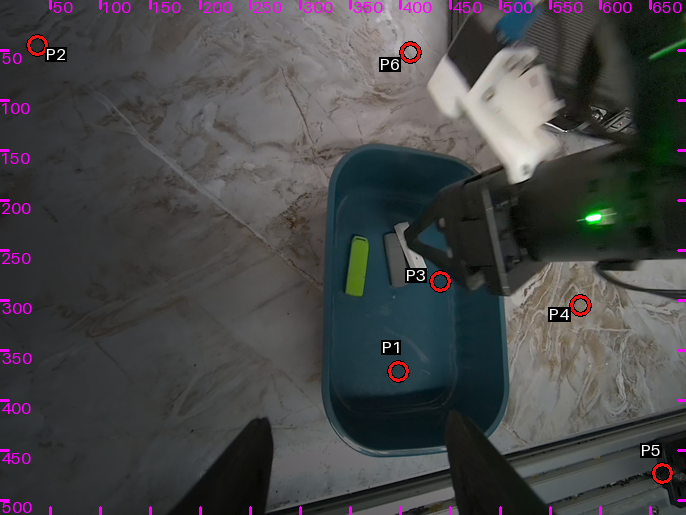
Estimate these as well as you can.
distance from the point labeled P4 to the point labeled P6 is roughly 0.371 m
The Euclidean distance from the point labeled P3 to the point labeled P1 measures 0.101 m.
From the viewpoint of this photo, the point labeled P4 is 0.345 m away.
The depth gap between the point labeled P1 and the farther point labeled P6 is 0.084 m.
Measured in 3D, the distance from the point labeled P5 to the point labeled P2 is 0.790 m.
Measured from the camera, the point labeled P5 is 0.318 m away.
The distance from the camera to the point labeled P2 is 0.286 m.
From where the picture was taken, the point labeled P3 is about 0.311 m away.
